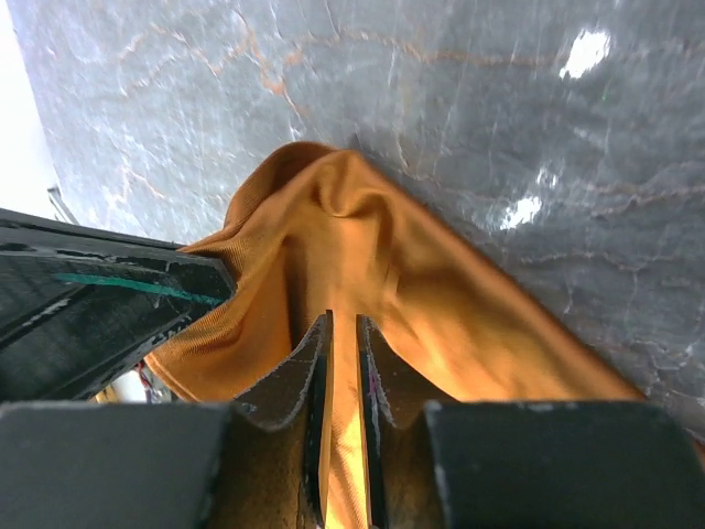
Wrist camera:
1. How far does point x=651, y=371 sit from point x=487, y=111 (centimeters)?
About 7.8 cm apart.
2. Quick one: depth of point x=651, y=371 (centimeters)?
The depth is 10.6 cm.
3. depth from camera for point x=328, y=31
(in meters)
Roughly 0.146 m from the viewpoint.
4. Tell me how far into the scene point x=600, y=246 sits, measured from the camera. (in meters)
Close to 0.105 m.
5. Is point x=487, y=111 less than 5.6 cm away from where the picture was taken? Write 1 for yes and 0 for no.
0
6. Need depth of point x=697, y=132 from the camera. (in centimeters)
I'd say 8.5 cm.
